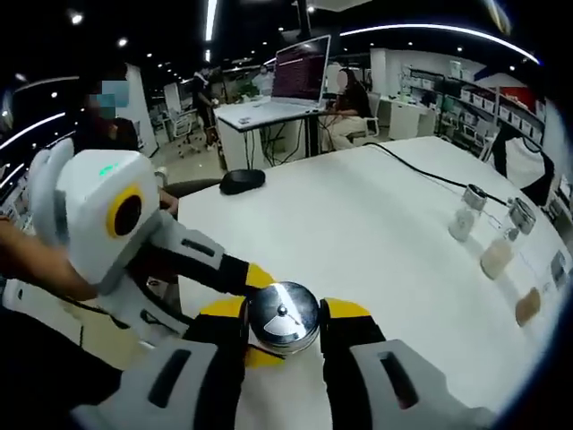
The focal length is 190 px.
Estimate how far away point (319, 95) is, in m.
0.455
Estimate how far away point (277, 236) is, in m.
0.277
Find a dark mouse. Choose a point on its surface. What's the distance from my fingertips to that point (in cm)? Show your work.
Where the fingertips would meet: at (299, 291), depth ≈ 12.8 cm
Dark mouse: at (237, 181), depth ≈ 37.7 cm
Forward = object depth - fingertip depth = 37.7 - 12.8 = 24.9 cm
Right of the fingertips ≈ -10.5 cm
Down from the fingertips ≈ -12.4 cm
Straight-line distance = sqrt(forward^2 + right^2 + down^2) = sqrt(24.9^2 + (-10.5)^2 + (-12.4)^2) = 29.7 cm
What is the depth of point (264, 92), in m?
3.077
